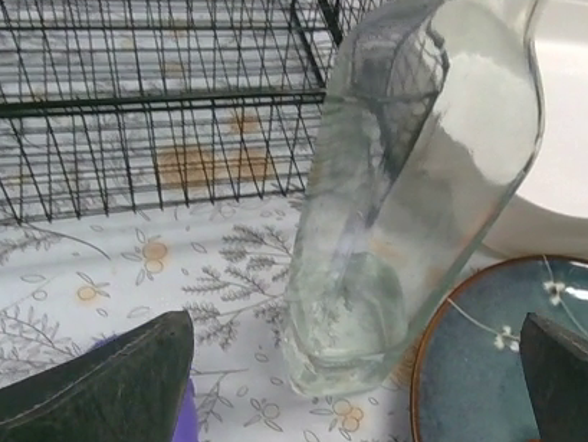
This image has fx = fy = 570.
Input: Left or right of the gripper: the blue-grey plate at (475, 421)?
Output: Right for the blue-grey plate at (475, 421).
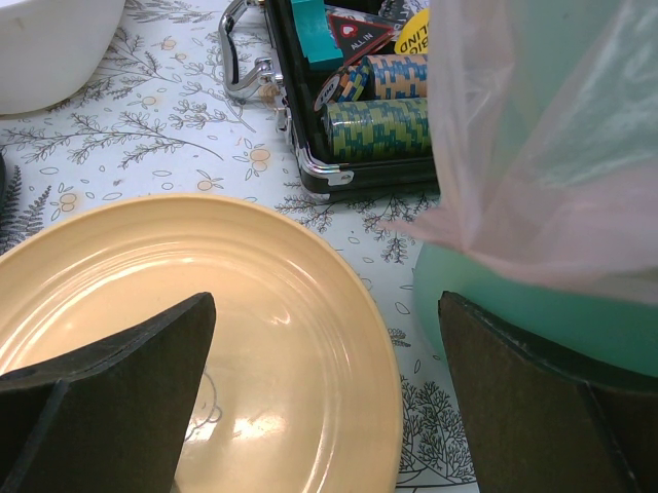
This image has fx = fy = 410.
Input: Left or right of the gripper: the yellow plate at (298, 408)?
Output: Left for the yellow plate at (298, 408).
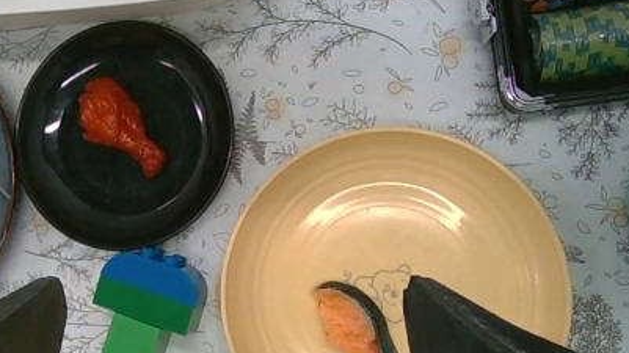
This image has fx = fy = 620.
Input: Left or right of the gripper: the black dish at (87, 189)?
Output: Left for the black dish at (87, 189).
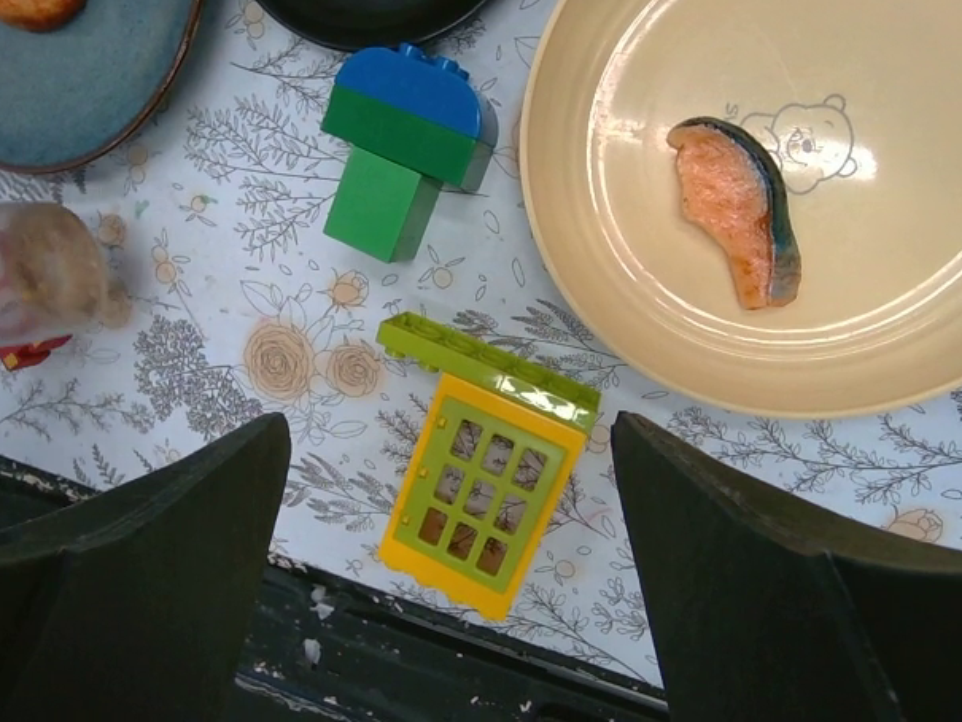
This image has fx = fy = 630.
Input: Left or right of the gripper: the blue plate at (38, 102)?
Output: Left for the blue plate at (38, 102).
